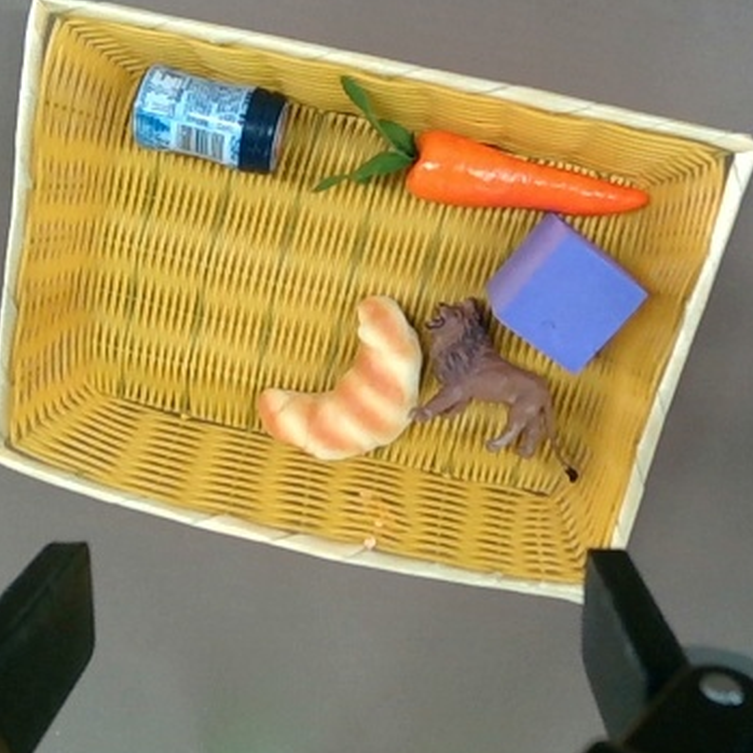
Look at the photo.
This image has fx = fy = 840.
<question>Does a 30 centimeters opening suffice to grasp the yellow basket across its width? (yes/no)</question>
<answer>no</answer>
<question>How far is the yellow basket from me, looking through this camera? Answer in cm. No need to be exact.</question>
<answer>48 centimeters from the camera.</answer>
